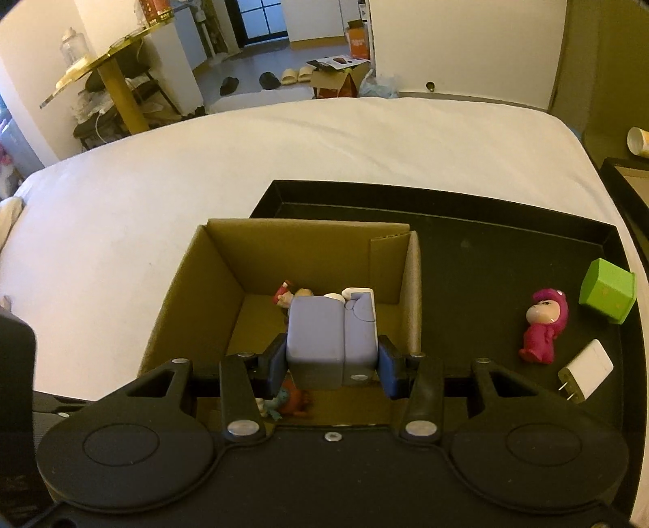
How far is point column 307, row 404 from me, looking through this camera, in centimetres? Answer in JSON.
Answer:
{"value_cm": 20.2}
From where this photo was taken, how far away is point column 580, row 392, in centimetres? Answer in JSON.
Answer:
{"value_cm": 15.7}
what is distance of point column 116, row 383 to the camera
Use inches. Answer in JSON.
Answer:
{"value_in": 9.0}
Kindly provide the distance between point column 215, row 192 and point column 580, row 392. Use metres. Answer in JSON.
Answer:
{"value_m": 0.441}
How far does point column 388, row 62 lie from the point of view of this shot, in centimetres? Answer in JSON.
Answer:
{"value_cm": 106.1}
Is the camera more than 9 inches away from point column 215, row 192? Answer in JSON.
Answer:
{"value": true}
